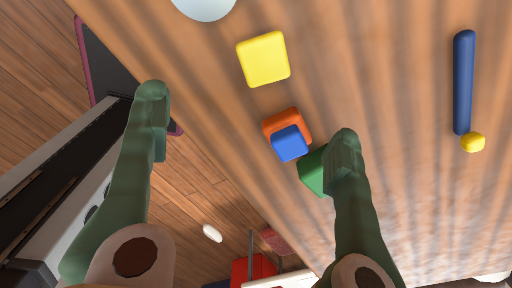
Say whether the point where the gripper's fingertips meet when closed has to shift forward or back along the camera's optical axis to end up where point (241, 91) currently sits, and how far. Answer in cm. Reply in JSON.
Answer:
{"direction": "forward", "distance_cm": 11.9}

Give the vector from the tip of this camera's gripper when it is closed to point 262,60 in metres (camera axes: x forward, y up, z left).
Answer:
(0.086, 0.074, -0.008)

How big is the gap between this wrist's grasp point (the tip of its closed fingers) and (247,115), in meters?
0.14

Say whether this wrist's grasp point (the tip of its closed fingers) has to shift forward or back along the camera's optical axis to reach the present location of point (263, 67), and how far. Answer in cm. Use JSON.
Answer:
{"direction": "forward", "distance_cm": 9.0}

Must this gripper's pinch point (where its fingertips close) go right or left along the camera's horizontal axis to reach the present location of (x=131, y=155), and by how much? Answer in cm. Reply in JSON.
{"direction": "left", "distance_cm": 4.4}

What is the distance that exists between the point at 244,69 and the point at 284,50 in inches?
1.79

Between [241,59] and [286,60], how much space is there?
1.86 inches

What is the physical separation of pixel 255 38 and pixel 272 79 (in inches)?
1.76

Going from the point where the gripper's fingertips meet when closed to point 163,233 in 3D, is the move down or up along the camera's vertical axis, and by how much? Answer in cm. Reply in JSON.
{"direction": "down", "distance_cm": 3.6}

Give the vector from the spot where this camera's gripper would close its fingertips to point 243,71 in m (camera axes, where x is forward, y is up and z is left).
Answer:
(0.096, 0.066, 0.012)

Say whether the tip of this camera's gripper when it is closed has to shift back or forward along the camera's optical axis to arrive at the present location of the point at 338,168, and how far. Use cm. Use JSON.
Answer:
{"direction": "back", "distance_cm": 2.7}

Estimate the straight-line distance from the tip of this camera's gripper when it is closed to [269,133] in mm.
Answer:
123

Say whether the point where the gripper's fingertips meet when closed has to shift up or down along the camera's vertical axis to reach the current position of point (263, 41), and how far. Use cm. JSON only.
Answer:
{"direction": "up", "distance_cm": 8.9}

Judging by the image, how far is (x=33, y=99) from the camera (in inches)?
44.36

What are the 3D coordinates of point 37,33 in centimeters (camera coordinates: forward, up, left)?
(93.7, 48.8, 96.4)

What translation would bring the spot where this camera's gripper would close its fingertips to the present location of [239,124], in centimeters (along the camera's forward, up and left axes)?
(14.7, 1.3, 2.1)

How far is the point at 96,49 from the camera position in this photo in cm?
75.0

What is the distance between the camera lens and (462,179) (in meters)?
0.35

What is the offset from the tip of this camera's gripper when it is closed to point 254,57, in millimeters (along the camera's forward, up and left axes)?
(84, 77, 0)

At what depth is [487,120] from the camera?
0.28 m
